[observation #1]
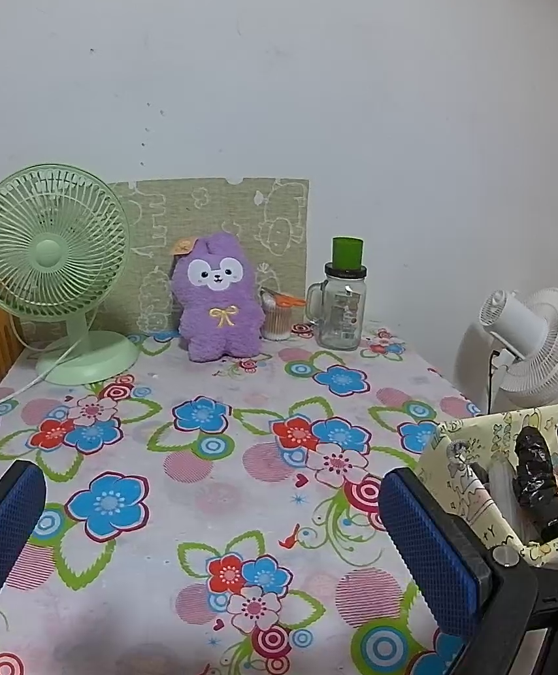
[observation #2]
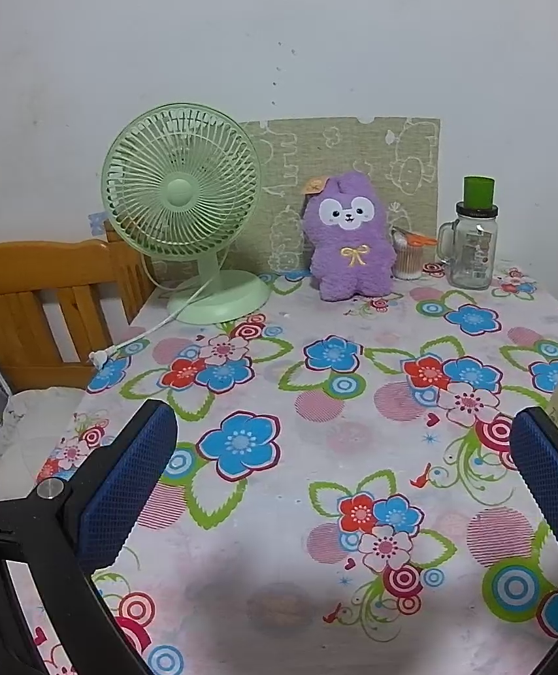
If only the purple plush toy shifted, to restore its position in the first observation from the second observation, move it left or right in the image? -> left
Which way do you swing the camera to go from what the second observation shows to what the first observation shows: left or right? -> right
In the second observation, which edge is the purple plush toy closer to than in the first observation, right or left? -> right
